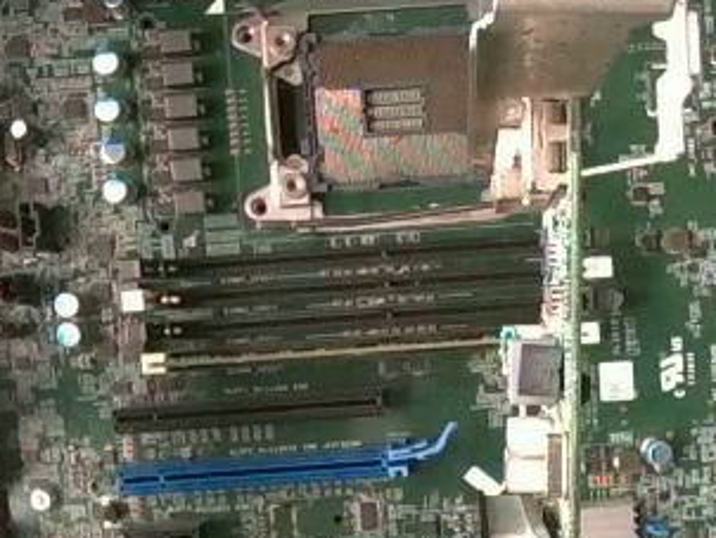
1. the camera and point [276, 31] more than 0.55m apart? Answer in JSON.
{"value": false}
2. Compute the depth of the motherboard located at [714, 356] in camera coordinates. Measure in m. Answer in JSON.
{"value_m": 0.305}
3. What's the camera's distance to point [472, 299] (m)? Answer in JSON.
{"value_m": 0.311}
4. What is the depth value of point [212, 482] (m)? Answer in JSON.
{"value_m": 0.317}
5. What's the depth of point [484, 302] in this frame (m)? Answer in JSON.
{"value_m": 0.310}
6. please estimate depth for point [55, 43]
Measure in m. Answer in JSON.
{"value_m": 0.333}
7. Point [484, 247] is how far from the camera (m)? Answer in JSON.
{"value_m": 0.312}
8. Work out how far point [491, 437] is from the camera's viewpoint. Measure in m. Answer in JSON.
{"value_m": 0.310}
